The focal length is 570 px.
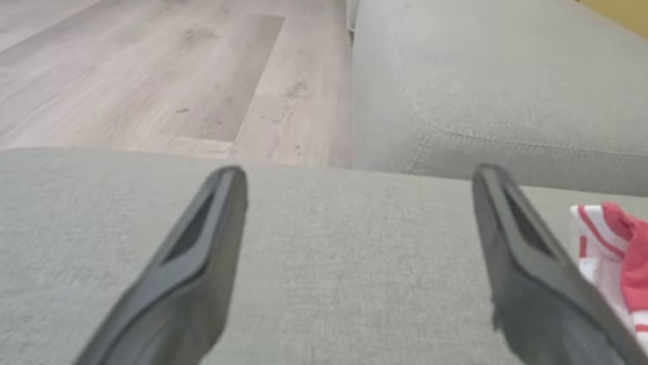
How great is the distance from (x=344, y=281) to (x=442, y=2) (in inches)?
35.28

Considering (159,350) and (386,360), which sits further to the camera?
(386,360)

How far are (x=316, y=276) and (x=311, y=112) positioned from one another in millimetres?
1176

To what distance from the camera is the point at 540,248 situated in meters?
0.086

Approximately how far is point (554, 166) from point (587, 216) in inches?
13.17

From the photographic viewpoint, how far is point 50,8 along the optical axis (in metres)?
2.048

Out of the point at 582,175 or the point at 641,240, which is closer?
the point at 641,240

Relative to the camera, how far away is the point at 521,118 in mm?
613

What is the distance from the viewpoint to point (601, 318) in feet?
0.237

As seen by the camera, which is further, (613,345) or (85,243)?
(85,243)

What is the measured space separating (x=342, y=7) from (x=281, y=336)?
2.500 m

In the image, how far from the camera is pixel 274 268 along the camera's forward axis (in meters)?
0.298

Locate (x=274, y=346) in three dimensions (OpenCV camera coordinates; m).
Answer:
(-0.021, 0.070, 0.249)

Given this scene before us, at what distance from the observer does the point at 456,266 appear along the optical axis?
0.309 m

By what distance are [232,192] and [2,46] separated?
1.827 metres

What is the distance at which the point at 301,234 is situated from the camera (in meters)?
0.329

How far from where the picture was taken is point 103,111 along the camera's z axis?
4.359 ft

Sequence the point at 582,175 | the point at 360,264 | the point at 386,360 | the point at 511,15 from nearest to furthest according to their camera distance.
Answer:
the point at 386,360 < the point at 360,264 < the point at 582,175 < the point at 511,15

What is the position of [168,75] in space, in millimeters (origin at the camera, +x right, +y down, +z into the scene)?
(-428, -298, 1579)

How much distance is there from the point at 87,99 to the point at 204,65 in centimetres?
39.7

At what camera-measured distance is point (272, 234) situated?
32.7 centimetres

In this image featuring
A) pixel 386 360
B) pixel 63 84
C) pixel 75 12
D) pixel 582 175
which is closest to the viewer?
pixel 386 360

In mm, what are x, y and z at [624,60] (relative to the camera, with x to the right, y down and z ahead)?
(447, -182, 810)
